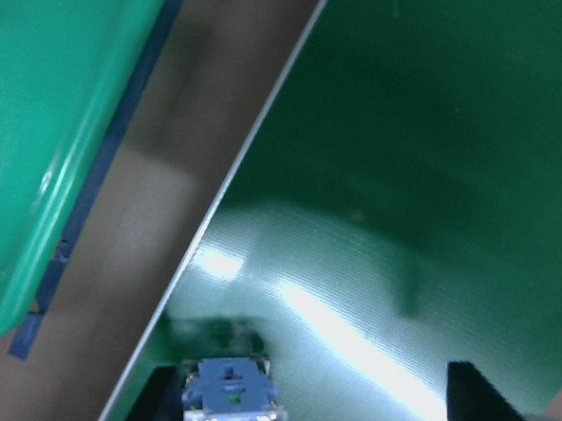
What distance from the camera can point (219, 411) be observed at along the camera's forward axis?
0.131 meters

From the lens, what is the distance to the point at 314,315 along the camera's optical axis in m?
0.157

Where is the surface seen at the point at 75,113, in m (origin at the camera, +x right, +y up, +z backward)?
(-0.090, 0.043, -0.193)

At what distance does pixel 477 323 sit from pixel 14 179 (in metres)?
0.206

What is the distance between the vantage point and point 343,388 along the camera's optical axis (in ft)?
0.545

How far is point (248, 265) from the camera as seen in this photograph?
14.9 centimetres

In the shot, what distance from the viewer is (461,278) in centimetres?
15.7

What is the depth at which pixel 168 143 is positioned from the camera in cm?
20.4

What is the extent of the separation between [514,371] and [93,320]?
0.637ft

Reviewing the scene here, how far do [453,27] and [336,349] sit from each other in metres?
0.114

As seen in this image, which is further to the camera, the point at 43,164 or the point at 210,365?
the point at 43,164

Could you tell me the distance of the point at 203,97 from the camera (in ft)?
0.653

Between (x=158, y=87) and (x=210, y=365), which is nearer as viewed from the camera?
(x=210, y=365)

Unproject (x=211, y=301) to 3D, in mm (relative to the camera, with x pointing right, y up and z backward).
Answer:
(-24, -31, -152)

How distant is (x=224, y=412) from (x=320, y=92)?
10.1cm

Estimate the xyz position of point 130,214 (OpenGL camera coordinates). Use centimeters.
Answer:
(-7.2, -0.2, -21.1)

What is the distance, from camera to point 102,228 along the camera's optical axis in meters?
0.212

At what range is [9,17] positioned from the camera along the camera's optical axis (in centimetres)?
18.3

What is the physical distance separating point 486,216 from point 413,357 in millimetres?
58

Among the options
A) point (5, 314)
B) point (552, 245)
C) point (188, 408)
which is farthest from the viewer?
point (5, 314)

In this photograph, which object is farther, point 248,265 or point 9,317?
point 9,317

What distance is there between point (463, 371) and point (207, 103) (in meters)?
0.148

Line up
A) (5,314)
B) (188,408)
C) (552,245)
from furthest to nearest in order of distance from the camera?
(5,314) → (552,245) → (188,408)
